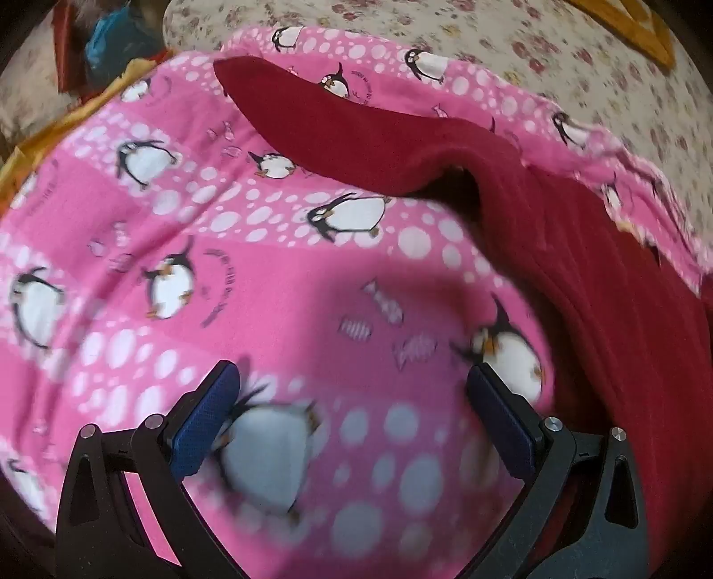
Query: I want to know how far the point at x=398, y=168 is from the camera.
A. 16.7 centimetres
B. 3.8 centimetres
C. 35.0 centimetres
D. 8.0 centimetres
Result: A
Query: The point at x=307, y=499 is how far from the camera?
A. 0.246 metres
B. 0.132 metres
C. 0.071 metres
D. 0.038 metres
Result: C
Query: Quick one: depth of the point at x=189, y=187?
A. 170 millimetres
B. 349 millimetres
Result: A
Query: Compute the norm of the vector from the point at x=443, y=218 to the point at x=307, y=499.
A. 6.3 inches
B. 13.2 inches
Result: A
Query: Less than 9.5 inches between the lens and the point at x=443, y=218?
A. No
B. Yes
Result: B
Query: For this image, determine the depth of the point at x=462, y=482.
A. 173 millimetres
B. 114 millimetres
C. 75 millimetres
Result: C
